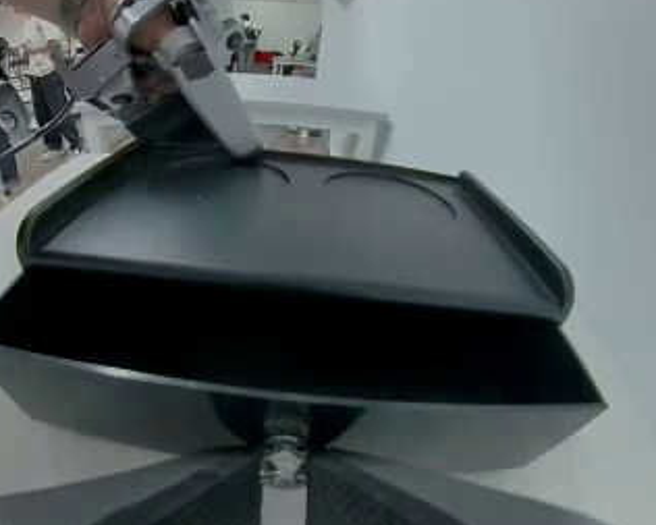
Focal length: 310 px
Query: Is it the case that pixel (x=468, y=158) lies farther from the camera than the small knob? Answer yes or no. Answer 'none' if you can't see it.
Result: Yes
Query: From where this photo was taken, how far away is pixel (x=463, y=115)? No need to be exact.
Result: 51 cm
